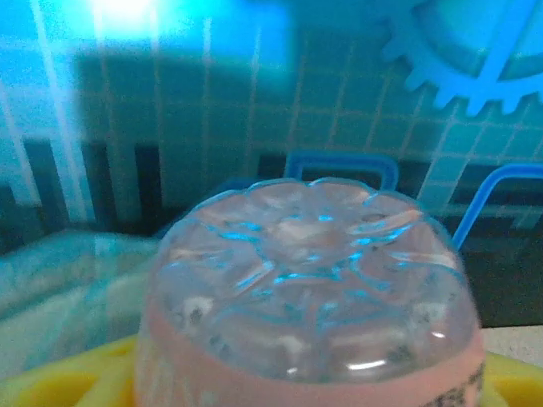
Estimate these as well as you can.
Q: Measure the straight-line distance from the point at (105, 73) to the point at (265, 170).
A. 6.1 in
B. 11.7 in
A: A
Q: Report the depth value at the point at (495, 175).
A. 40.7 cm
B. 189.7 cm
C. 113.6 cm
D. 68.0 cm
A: A
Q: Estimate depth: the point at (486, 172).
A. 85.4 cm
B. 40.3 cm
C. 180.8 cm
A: B
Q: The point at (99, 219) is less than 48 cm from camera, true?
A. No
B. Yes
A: B
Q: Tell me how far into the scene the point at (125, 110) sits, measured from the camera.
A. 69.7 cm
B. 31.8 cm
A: B
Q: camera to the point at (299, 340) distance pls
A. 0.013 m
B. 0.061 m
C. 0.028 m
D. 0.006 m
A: B
